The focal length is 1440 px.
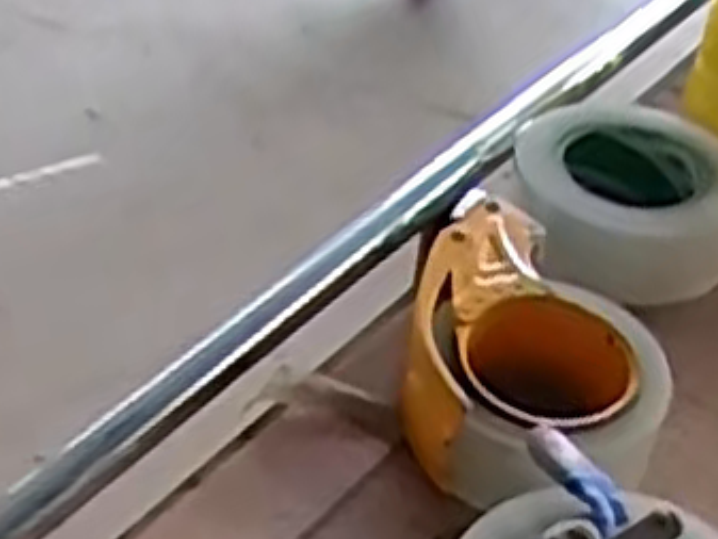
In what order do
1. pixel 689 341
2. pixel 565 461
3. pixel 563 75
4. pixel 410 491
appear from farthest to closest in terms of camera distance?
pixel 563 75 > pixel 689 341 > pixel 410 491 > pixel 565 461

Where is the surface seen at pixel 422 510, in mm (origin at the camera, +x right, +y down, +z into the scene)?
(28, 106, 635)

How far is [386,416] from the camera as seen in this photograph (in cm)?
66.3

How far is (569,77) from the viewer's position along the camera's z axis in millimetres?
887

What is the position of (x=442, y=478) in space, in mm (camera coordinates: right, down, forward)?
(36, 91, 632)

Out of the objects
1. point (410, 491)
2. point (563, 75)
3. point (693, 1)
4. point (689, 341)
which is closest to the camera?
point (410, 491)

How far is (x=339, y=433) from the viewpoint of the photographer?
2.189 feet

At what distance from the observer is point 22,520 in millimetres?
555

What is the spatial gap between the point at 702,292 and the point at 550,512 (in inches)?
9.65

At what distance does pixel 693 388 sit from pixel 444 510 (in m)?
0.14

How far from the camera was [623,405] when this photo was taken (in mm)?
631

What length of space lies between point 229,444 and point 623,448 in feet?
0.60

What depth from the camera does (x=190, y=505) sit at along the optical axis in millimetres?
628

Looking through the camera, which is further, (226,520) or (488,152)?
(488,152)

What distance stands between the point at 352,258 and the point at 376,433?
0.328ft

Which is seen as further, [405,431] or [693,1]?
[693,1]

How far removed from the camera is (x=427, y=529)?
2.059ft

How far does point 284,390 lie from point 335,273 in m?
0.07

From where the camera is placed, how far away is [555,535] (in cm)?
54.7

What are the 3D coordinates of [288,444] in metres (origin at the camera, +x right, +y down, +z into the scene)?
(-0.032, 0.081, 0.666)

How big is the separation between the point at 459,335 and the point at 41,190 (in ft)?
5.72

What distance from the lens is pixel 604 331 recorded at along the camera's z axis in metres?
0.66
